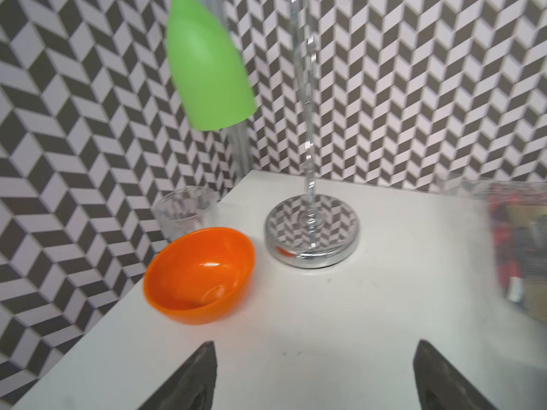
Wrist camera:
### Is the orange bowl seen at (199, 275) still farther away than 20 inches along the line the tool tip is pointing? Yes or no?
no

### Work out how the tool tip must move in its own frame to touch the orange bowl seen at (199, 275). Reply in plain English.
The hand-frame displacement from the fingertips to the orange bowl seen at (199, 275) is 5.2 inches to the left, 5.9 inches down and 7.7 inches forward.

